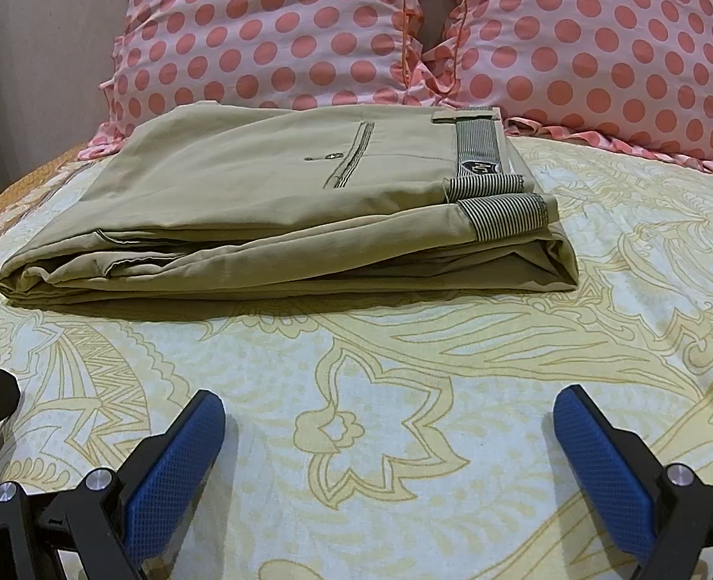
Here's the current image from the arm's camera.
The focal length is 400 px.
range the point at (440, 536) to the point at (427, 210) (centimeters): 11.3
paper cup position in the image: Paper cup not found
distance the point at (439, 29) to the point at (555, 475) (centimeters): 52.5
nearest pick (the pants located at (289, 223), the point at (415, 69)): pants located at (289, 223)
